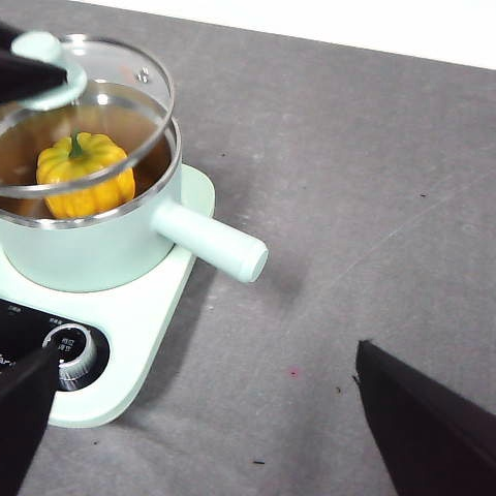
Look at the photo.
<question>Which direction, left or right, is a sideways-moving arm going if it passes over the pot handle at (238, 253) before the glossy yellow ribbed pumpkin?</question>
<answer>left</answer>
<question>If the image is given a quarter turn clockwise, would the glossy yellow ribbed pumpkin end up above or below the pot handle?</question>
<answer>above</answer>
